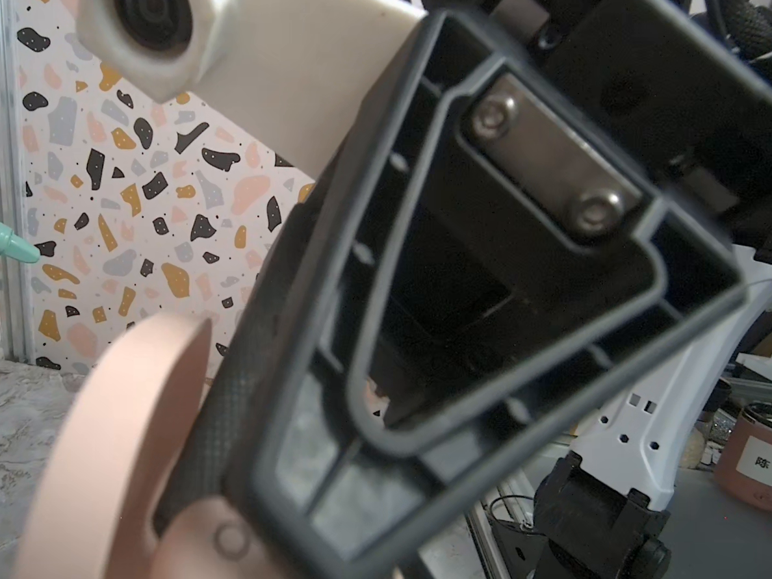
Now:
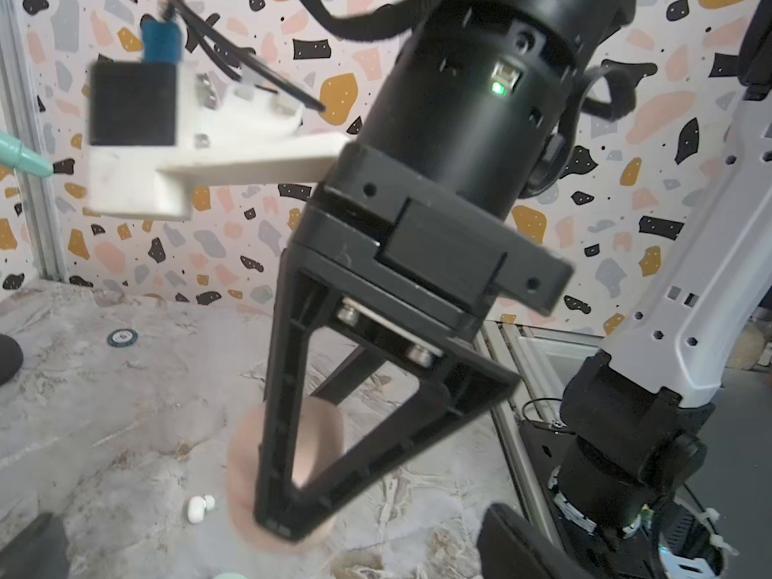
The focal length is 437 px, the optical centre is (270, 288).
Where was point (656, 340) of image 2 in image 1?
[622, 443]
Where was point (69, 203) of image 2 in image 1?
[45, 283]
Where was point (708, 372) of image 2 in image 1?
[668, 474]
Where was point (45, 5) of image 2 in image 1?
[44, 103]
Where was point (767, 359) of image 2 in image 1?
[708, 457]
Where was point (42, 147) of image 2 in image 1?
[25, 229]
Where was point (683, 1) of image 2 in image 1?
hidden
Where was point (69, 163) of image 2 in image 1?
[49, 245]
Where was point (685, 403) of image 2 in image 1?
[652, 505]
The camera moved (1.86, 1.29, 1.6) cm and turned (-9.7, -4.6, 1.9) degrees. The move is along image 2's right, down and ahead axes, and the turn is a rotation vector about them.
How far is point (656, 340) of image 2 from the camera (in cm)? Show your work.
Same point in image 1: (622, 443)
Lens distortion: small, but non-square pixels can throw off triangulation
Depth by eye ≈ 31.9 cm
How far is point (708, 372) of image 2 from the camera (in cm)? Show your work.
Same point in image 1: (668, 474)
Lens distortion: small, but non-square pixels can throw off triangulation
Depth by eye ≈ 30.9 cm
